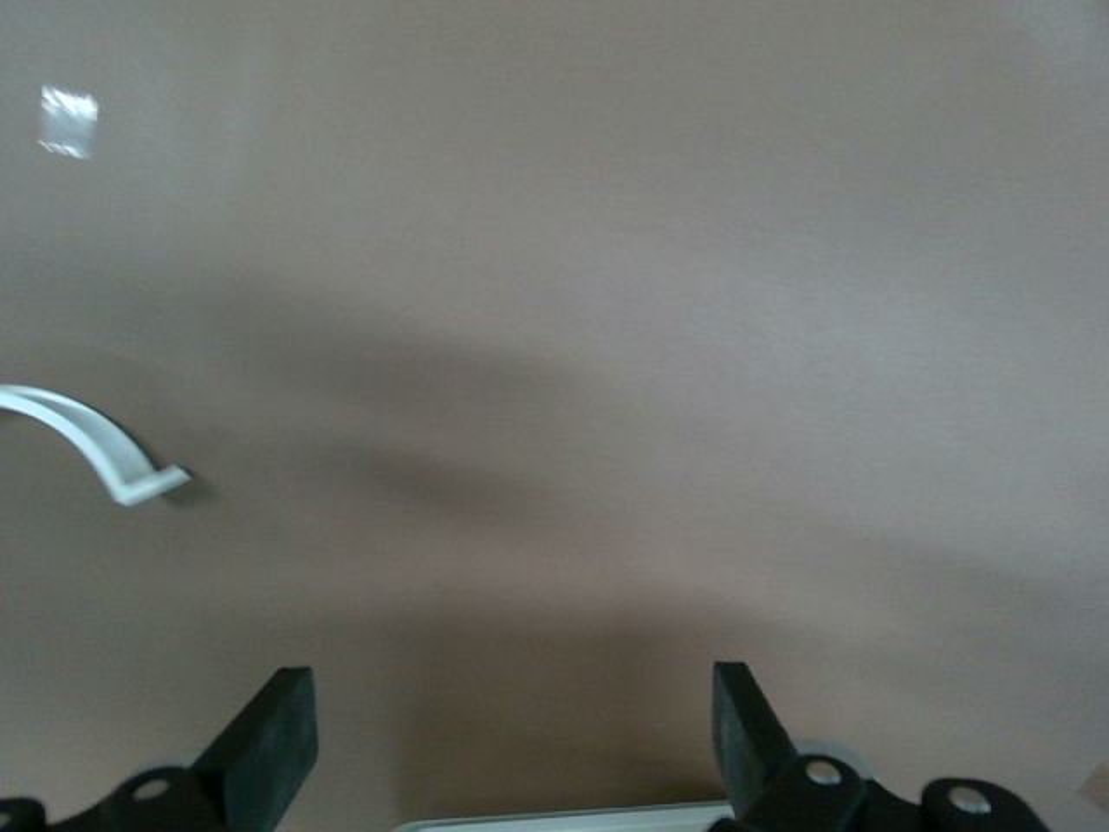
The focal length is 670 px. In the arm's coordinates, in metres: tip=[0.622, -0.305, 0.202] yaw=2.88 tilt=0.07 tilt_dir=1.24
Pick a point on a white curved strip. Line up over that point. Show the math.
White curved strip: pixel (116, 460)
Going straight down, the gripper lands at: (543, 476)
Gap right in the picture ≈ -0.228 m
Gap up in the picture ≈ 0.015 m
Picture right, in the arm's axes = (cos(yaw), sin(yaw)) = (cos(2.88), sin(2.88)) = (-0.966, 0.259)
Picture up, in the arm's axes = (-sin(yaw), cos(yaw)) = (-0.259, -0.966)
Move = gap right × picture right + gap up × picture up = -0.228 × (-0.966, 0.259) + 0.015 × (-0.259, -0.966) = (0.216, -0.074) m
Goal = tip + move = (0.622, -0.305) + (0.216, -0.074) = (0.838, -0.379) m
Distance to move = √(0.216² + (-0.074)²) = 0.228 m
Already lined up (within 0.02 m)? 0.228 ≥ 0.02, so no
